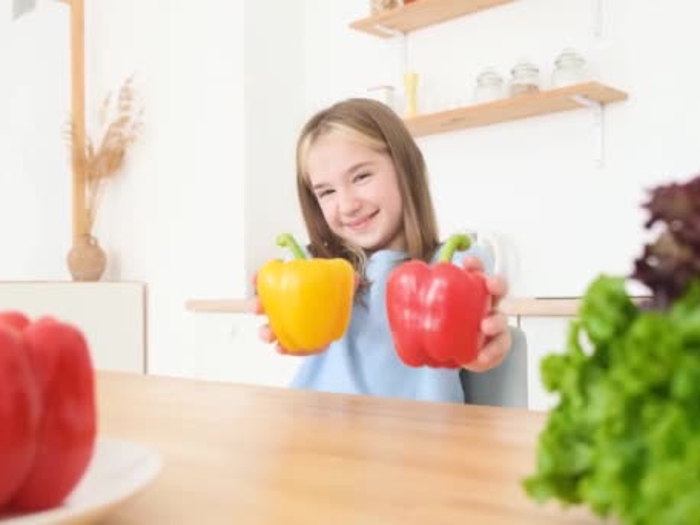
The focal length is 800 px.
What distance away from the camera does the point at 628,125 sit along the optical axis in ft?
7.88

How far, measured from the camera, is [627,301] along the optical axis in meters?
0.33

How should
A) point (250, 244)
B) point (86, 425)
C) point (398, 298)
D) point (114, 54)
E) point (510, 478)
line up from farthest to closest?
point (114, 54), point (250, 244), point (398, 298), point (510, 478), point (86, 425)

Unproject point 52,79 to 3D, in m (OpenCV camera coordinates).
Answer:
(-1.34, -0.83, 3.60)

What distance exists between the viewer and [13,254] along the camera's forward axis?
3495mm

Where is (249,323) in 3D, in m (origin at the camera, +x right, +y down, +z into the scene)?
(-0.35, 0.21, 2.81)

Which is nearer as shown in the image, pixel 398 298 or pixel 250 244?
pixel 398 298

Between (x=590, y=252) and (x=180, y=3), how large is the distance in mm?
1951

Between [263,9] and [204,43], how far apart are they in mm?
277

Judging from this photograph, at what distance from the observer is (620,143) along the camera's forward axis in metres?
2.42

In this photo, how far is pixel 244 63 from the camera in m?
3.04

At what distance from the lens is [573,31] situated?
2520 mm

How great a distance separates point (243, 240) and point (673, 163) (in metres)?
1.51

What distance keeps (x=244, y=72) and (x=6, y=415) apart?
279 centimetres

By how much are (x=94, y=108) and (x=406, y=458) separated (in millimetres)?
3429

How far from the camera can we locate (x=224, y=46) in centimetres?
310

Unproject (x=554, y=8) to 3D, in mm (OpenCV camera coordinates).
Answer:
(649, -805, 2564)

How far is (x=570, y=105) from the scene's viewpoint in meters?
2.44

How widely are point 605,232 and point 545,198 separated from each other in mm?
229

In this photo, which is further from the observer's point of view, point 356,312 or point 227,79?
point 227,79

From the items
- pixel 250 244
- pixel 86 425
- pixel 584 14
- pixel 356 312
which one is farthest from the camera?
pixel 250 244

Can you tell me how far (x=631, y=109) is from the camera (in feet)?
7.86

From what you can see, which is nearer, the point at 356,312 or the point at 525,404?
the point at 525,404
